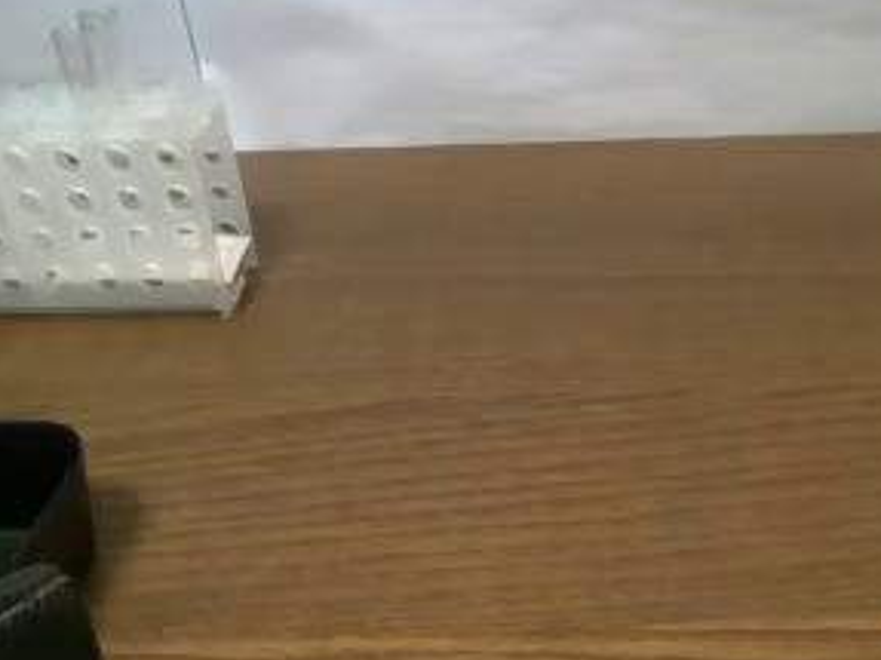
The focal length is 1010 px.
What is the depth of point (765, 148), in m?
0.608
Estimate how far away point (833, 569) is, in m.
0.325
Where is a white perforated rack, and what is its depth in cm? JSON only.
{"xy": [44, 198], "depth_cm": 43.4}
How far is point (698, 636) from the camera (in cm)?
30.4
